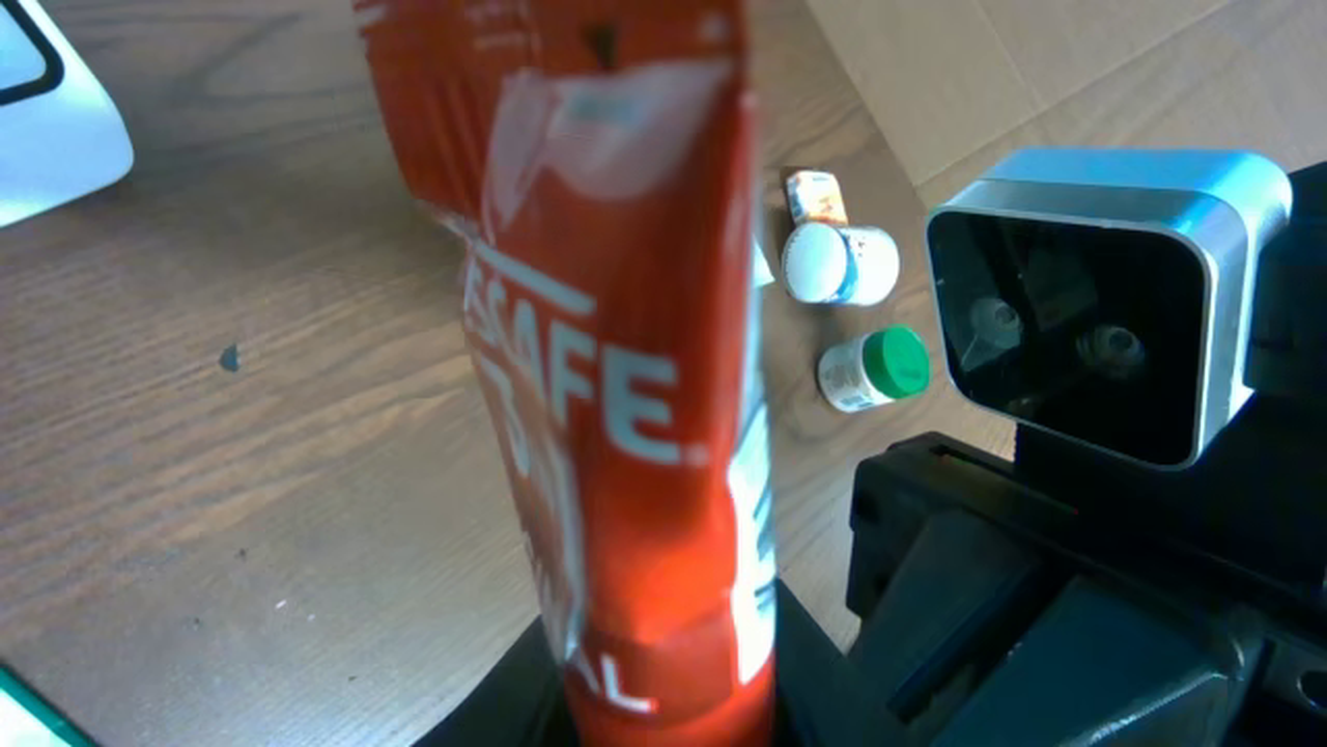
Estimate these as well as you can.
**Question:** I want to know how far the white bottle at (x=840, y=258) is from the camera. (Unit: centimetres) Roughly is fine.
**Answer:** Approximately 62 centimetres.

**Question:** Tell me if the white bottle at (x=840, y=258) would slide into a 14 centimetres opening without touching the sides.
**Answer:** yes

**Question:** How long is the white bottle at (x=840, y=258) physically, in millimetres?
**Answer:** Probably 111 millimetres.

